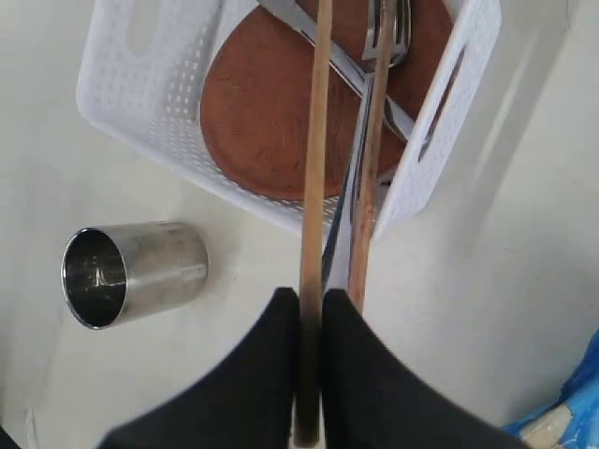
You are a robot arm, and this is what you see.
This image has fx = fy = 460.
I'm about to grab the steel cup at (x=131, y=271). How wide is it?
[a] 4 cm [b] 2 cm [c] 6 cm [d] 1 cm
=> [c] 6 cm
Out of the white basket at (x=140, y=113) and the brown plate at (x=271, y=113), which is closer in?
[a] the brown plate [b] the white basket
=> [a] the brown plate
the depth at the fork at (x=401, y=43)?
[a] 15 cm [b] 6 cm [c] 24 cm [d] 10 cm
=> [c] 24 cm
